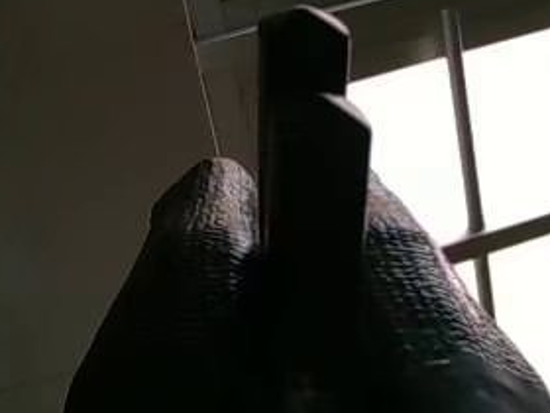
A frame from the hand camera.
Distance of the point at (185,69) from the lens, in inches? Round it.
Looks like 19 inches.

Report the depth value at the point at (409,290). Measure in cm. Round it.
The depth is 7 centimetres.

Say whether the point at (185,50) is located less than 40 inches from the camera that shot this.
yes

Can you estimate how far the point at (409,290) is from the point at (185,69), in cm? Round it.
43 centimetres or so.

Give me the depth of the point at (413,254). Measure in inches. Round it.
The point at (413,254) sits about 3 inches away.

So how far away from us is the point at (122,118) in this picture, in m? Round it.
That's 0.48 metres.

